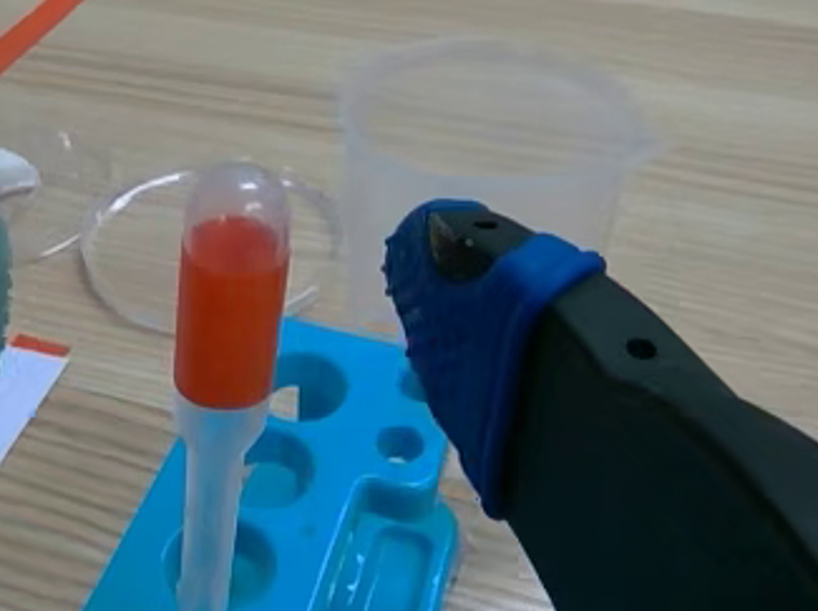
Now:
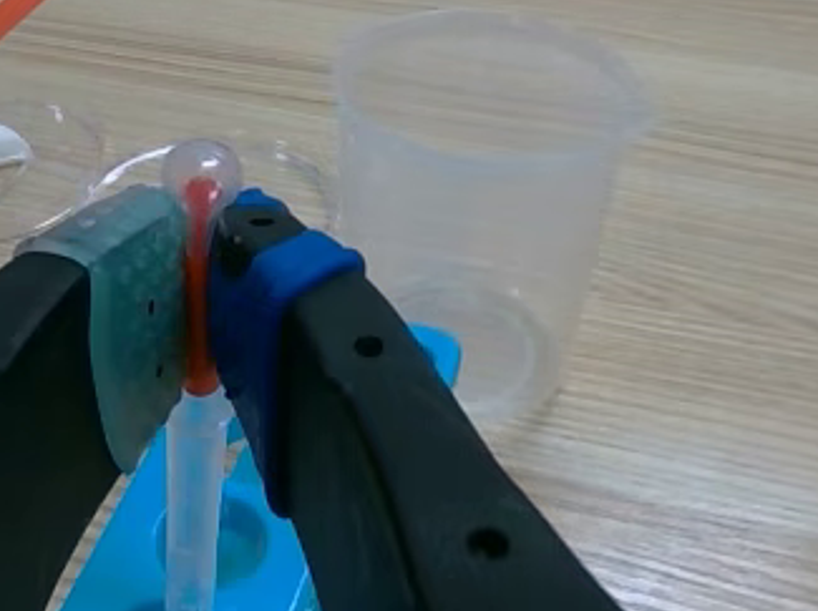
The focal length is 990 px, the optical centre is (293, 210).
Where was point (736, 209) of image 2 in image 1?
[739, 236]
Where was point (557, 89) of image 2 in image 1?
[561, 117]
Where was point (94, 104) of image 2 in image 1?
[102, 131]
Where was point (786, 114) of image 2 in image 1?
[789, 141]
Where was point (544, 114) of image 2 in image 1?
[548, 142]
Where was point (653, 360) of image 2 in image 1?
hidden
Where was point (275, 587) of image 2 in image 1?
out of view
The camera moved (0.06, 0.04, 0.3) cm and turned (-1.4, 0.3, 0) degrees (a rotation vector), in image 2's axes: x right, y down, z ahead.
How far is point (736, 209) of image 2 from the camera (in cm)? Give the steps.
Match in image 1: (739, 236)
Lens distortion: small
Without the rotation = (739, 236) rotated by (1.4, -0.3, 0) degrees = (733, 212)
Shift in x = 733 - 736 = -3 px, too small to triangulate
Estimated depth ~ 35.5 cm
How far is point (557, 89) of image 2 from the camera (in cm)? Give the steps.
Match in image 1: (561, 117)
Lens distortion: small
Without the rotation = (561, 117) rotated by (1.4, -0.3, 0) degrees = (556, 93)
Shift in y = 93 - 89 = 4 px, too small to triangulate
Estimated depth ~ 25.7 cm
